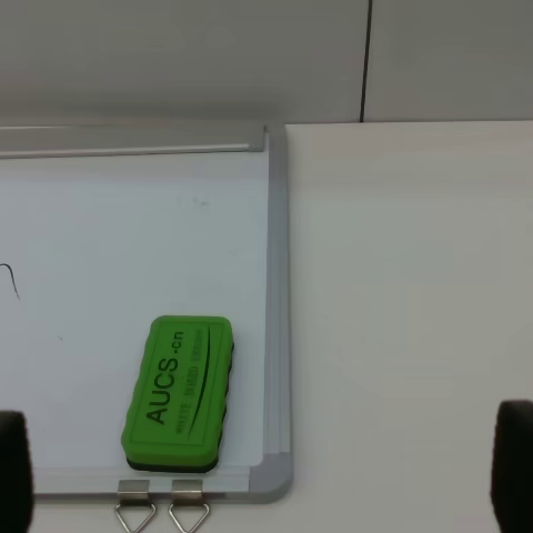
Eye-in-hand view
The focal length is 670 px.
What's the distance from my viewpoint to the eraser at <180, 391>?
about 16.7 inches
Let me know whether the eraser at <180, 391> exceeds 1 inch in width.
yes
